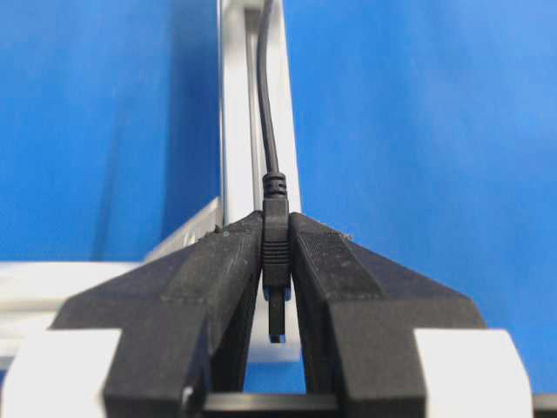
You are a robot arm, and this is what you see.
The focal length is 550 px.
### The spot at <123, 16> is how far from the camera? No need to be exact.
~0.28 meters

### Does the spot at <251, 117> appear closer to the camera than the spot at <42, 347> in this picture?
no

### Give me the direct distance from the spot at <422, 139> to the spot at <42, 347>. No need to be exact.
~0.24 meters

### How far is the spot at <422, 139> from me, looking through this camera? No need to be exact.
~0.28 meters

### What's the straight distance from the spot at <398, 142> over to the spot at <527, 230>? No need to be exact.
~0.07 meters

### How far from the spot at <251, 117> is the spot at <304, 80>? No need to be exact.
~0.07 meters

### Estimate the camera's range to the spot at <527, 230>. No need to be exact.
~0.26 meters

